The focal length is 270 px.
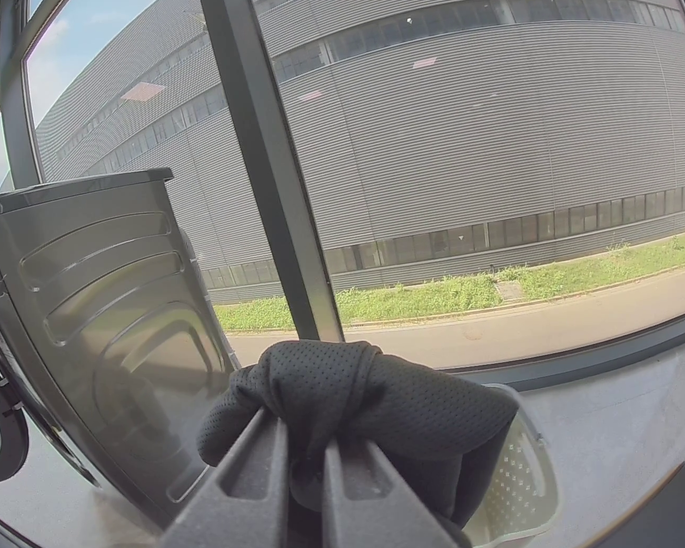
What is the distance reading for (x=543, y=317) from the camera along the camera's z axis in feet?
2.490

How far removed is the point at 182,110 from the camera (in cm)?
66.3

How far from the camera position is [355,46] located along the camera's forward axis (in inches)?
21.57

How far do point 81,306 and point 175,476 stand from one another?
0.366 metres

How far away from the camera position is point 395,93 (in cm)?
57.7

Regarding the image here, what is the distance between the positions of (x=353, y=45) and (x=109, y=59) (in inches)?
37.52

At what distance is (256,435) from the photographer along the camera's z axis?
7.0 centimetres

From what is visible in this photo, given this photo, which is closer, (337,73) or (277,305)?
(337,73)

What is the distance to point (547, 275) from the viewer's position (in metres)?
0.701

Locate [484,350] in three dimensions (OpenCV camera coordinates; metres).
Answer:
(0.458, 0.247, 0.838)

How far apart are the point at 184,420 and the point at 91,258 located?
353 mm

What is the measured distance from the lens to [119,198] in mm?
365

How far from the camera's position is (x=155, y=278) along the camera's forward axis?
434 millimetres

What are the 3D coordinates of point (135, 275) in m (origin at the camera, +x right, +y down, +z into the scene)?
(-0.356, 0.008, 0.391)

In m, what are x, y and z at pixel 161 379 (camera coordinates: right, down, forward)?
(-0.321, 0.202, 0.416)

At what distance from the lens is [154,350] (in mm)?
412

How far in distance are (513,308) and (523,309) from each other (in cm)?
3.4

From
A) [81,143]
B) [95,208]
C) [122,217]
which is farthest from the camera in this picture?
[81,143]

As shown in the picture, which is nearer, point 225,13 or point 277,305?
point 225,13

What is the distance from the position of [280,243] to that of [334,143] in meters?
0.295

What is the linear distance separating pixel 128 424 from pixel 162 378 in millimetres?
107

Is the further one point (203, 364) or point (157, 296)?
point (203, 364)

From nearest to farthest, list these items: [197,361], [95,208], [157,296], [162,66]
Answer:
[95,208] < [157,296] < [197,361] < [162,66]
